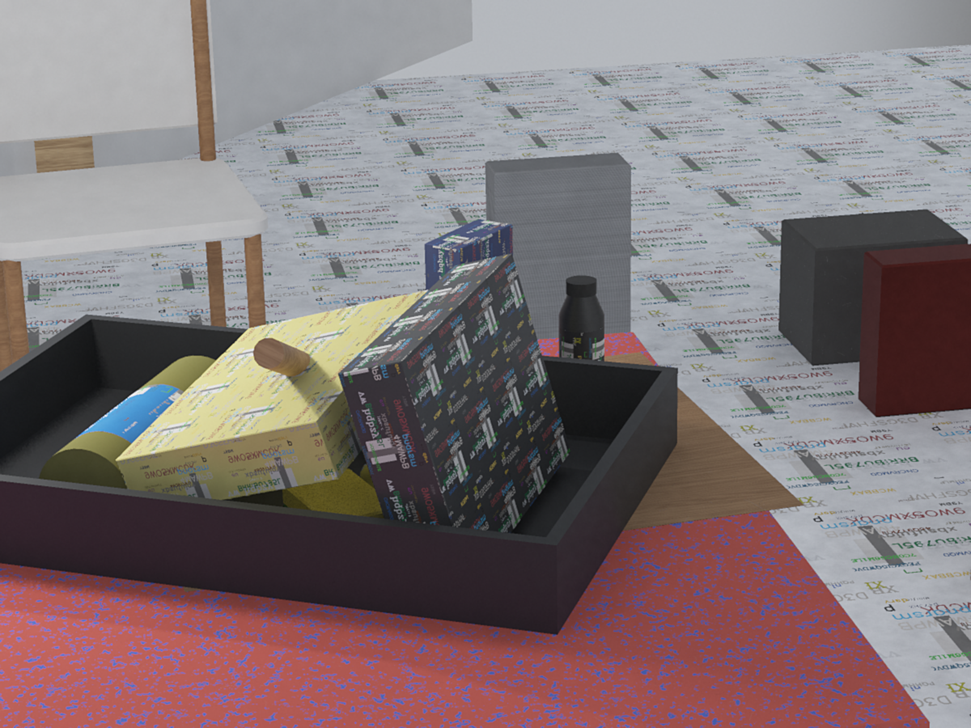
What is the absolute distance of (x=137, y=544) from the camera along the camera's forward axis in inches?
70.42

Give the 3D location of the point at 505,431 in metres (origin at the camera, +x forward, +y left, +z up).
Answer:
(1.860, -0.017, -0.056)

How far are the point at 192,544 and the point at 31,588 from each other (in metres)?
0.139

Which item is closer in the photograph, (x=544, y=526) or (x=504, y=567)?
(x=504, y=567)

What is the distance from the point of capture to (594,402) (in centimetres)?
205.3

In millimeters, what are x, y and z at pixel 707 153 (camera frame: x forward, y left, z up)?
(5656, -565, 536)

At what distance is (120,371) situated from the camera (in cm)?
220.0

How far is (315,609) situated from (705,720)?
343 millimetres

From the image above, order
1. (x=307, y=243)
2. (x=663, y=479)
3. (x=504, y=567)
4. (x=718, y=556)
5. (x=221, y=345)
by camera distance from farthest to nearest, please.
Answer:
(x=307, y=243) → (x=221, y=345) → (x=663, y=479) → (x=718, y=556) → (x=504, y=567)

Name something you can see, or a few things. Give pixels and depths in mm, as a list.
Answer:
- bottle (581, 320): 2143 mm

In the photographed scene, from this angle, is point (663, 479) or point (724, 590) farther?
point (663, 479)

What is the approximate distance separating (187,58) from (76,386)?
173.5 cm

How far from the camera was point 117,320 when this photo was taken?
7.164 feet

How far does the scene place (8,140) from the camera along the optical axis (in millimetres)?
3771

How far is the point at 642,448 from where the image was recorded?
1920 mm

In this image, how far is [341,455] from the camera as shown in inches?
69.62

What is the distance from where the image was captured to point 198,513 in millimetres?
1761

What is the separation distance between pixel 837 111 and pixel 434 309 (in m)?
4.387
